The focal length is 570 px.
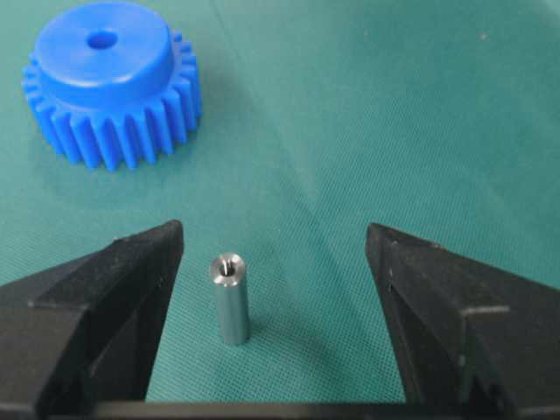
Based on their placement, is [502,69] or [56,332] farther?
[502,69]

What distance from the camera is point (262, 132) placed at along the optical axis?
280mm

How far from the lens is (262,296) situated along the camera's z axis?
8.93 inches

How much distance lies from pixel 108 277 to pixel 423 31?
0.907ft

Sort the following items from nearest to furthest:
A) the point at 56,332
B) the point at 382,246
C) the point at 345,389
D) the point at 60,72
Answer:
the point at 56,332, the point at 382,246, the point at 345,389, the point at 60,72

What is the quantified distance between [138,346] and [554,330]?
0.084 meters

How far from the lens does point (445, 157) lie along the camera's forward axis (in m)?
0.271

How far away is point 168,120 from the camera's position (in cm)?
26.2

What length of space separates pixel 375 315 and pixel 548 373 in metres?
0.143

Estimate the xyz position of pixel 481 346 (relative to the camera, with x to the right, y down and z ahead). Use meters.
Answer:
(0.033, 0.021, 0.093)

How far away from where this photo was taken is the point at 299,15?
0.338m

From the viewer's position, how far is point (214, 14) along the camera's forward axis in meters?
0.338

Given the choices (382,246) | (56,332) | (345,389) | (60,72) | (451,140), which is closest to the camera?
(56,332)

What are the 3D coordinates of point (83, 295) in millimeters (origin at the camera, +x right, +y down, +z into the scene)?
(-34, 13, 100)

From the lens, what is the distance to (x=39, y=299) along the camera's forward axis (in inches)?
3.81

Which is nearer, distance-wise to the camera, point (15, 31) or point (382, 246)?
point (382, 246)

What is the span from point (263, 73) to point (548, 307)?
0.772 ft

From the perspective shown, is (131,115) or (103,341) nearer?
(103,341)

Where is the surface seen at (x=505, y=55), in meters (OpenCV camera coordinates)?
(0.128, -0.091, 0.317)

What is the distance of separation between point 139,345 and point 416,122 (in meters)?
0.202

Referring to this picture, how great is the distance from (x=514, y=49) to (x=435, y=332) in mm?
258

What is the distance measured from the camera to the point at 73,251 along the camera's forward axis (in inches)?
9.39

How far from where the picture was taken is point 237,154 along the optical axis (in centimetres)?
27.2
